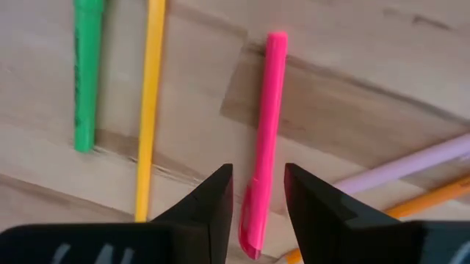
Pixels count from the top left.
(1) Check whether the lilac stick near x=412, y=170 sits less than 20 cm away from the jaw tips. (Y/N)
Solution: Y
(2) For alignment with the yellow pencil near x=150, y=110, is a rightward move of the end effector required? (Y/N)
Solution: N
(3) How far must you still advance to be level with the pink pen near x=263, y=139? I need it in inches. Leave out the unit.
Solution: 0.9
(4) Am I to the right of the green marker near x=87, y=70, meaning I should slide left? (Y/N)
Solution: Y
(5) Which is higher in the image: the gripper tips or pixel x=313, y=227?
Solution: the gripper tips
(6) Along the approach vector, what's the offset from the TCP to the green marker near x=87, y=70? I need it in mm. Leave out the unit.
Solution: 19
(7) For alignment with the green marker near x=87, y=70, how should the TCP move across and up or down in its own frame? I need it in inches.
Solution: 3.2 to the left, then 1.8 up
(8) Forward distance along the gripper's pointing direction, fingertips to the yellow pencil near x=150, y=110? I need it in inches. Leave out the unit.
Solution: 0.9
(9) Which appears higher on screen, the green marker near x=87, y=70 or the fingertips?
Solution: the green marker near x=87, y=70
